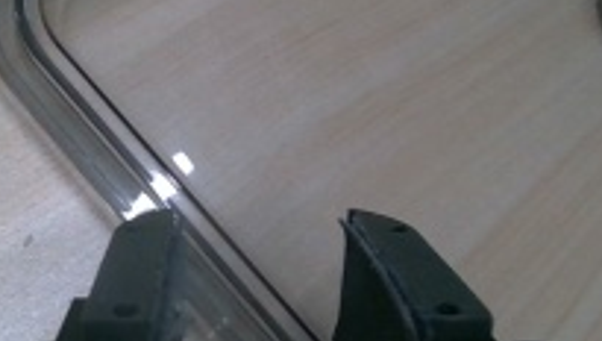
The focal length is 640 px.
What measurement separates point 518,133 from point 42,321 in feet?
0.376

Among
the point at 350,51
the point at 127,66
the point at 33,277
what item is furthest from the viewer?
the point at 350,51

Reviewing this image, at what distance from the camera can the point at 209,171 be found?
0.126 m

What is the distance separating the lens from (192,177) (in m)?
0.124

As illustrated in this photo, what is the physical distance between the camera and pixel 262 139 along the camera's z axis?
0.133 meters

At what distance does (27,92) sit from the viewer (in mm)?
119

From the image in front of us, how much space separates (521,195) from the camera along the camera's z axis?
0.151 meters

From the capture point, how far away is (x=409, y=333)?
7.5cm

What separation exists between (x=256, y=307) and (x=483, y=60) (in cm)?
8.8

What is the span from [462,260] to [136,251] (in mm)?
78

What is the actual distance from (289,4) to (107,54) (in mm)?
46

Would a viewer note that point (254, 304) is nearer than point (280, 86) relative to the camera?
Yes

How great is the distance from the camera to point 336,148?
0.456 feet

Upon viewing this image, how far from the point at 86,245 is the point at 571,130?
118mm

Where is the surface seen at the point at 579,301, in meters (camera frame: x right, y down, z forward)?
(0.058, 0.028, 0.144)

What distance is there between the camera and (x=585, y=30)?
0.607ft

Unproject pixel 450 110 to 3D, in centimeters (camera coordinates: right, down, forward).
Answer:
(3.3, -1.3, 15.5)

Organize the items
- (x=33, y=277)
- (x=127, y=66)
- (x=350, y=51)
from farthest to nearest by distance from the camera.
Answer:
(x=350, y=51) > (x=127, y=66) > (x=33, y=277)

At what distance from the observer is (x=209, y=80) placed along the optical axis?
13.5cm

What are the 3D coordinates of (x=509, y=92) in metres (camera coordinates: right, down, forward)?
(0.049, -0.018, 0.165)

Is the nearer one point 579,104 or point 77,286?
point 77,286

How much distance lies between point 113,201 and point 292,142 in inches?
1.58

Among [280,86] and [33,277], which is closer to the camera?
[33,277]
